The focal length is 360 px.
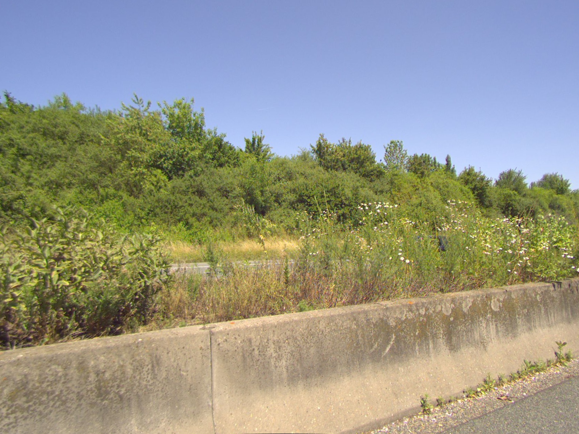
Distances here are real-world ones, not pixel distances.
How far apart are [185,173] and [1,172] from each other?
10836 mm

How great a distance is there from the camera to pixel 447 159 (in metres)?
48.0

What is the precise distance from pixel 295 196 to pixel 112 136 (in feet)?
48.1

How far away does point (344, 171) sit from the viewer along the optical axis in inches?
1348

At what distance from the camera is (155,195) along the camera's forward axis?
23938mm

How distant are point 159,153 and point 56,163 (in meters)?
6.57

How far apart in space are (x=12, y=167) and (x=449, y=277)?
25.0 m

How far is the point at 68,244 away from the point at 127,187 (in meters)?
24.9

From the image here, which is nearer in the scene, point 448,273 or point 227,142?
point 448,273

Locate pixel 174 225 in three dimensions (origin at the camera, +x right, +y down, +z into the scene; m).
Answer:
(-7.65, 0.56, 23.56)

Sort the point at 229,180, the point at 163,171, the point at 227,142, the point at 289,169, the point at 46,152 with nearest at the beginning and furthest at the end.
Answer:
the point at 46,152 < the point at 163,171 < the point at 229,180 < the point at 289,169 < the point at 227,142

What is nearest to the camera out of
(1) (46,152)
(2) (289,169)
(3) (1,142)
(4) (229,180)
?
(3) (1,142)

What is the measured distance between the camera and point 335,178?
1303 inches

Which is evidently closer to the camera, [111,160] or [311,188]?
[111,160]

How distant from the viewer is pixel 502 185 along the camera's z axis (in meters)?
52.8

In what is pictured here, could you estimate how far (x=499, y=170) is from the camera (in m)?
55.2

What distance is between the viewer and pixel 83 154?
23355 mm

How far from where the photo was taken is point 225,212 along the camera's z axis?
27.0 m

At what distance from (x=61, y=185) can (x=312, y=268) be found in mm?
23003

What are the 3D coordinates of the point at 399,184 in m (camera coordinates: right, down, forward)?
(11.41, -3.19, 37.04)

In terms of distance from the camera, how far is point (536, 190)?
57213 millimetres

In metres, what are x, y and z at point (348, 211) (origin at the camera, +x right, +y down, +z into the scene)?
(5.03, -0.46, 30.70)
